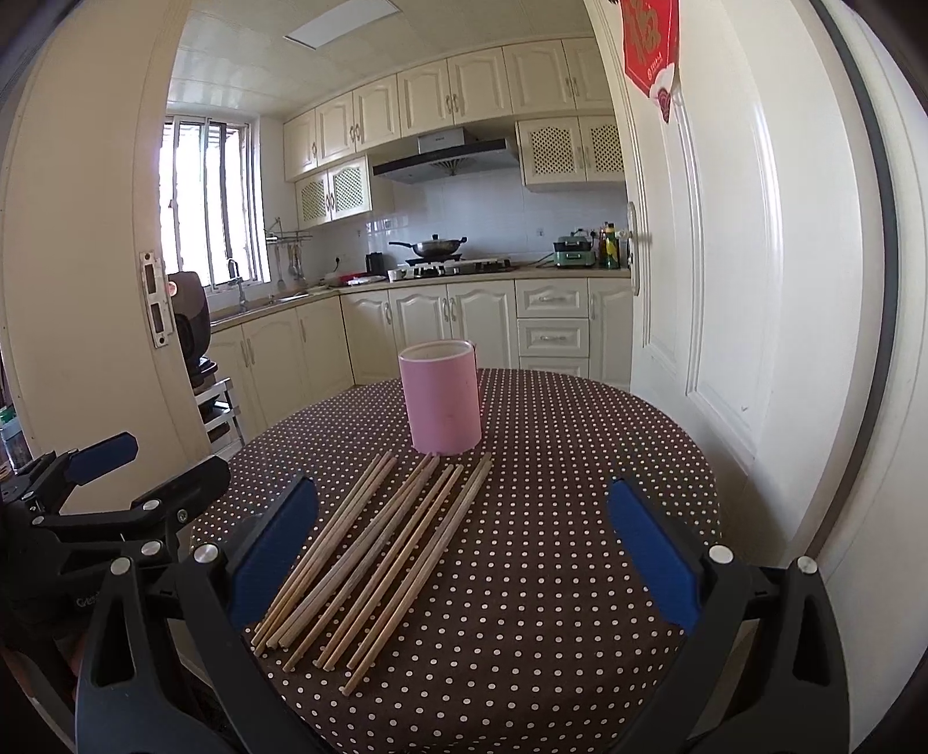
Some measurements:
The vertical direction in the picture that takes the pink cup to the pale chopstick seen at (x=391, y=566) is down.
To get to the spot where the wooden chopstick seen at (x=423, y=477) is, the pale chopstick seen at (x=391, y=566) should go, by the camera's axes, 1 inch right, 2 inches up and 4 inches forward.
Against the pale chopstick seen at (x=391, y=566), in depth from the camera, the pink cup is farther.
